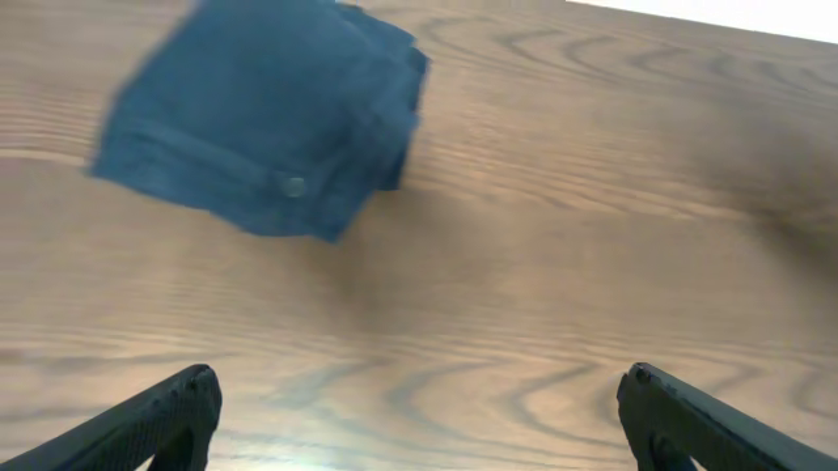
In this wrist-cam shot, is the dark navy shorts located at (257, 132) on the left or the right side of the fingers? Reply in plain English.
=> Left, I think.
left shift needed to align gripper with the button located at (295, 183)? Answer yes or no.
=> yes
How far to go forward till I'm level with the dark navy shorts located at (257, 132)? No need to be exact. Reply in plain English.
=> Around 328mm to go.
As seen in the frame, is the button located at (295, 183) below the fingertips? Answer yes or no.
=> No.
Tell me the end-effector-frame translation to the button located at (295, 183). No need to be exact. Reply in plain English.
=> Shift 116mm to the left, 56mm down and 299mm forward.
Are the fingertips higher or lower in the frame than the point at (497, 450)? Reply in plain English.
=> In the frame, the fingertips appear higher than the point at (497, 450).
